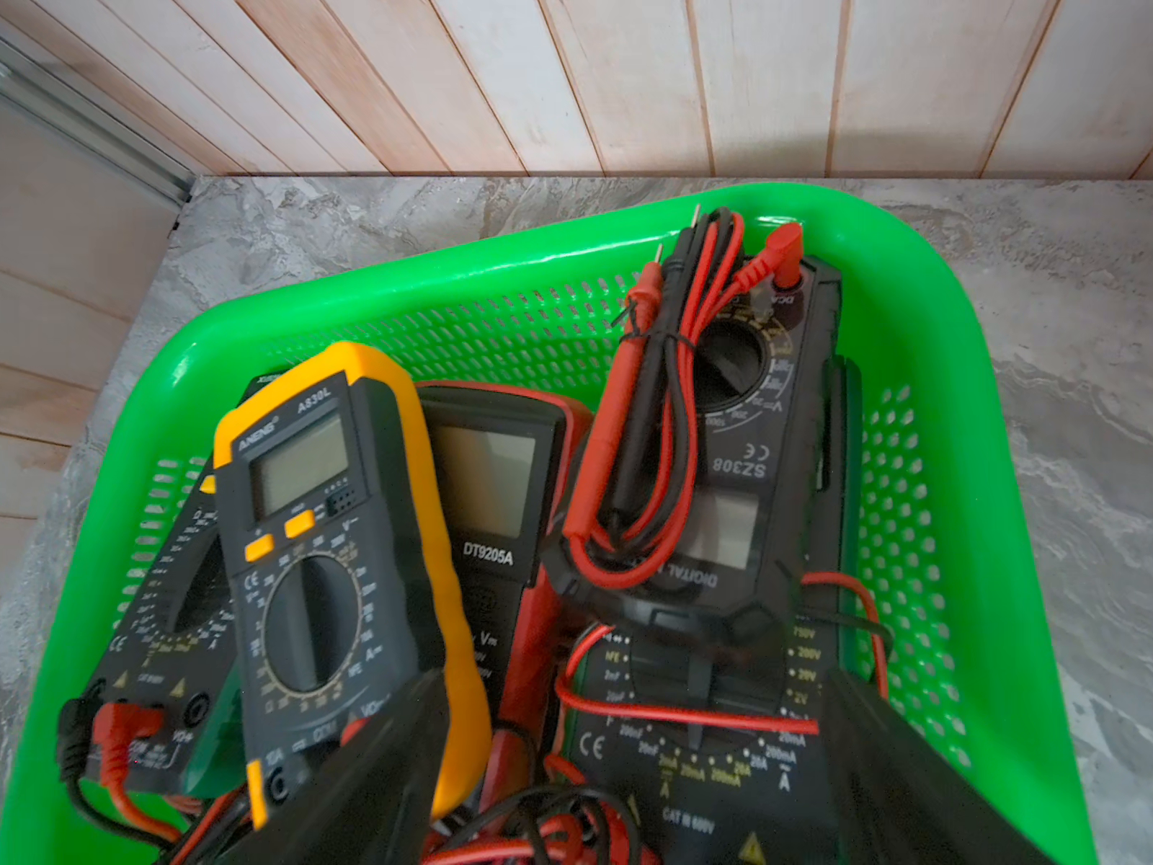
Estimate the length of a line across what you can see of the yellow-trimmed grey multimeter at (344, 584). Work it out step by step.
True size: about 7.0 cm
Edges: (233, 597), (454, 572)
Apparent size = sqrt((454 - 233)^2 + (597 - 572)^2) = 222 px
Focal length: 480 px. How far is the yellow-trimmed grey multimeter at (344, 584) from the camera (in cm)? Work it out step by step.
Distance from the camera = focal length * true size / apparent size = 480 * 7.0 / 222 = 15.1 cm
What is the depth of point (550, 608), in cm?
16.7
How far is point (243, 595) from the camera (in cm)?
15.3
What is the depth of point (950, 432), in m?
0.136
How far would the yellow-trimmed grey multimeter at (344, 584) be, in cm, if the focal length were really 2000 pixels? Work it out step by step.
Distance from the camera = focal length * true size / apparent size = 2000 * 7.0 / 222 = 63.1 cm
